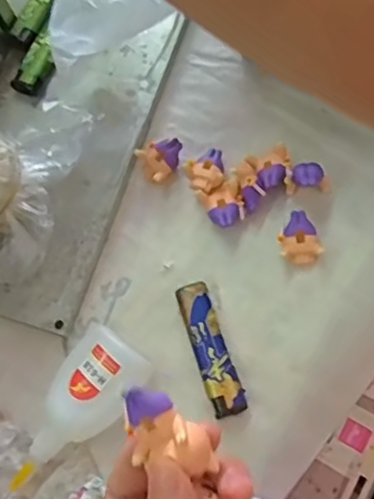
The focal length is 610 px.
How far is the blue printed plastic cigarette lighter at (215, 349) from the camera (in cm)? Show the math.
Endpoints: (185, 285), (233, 415)
Real size ≈ 8.2 cm
Apparent size = sqrt((233 - 185)^2 + (415 - 285)^2) = 139 px
Depth = focal length * real size / apparent size = 610 * 8.2 / 139 = 36.0 cm
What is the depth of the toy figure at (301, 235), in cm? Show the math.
Endpoints: (301, 210), (301, 266)
Real size ≈ 3.5 cm
Apparent size = 266 - 210 = 56 px
Depth = focal length * real size / apparent size = 610 * 3.5 / 56 = 38.1 cm
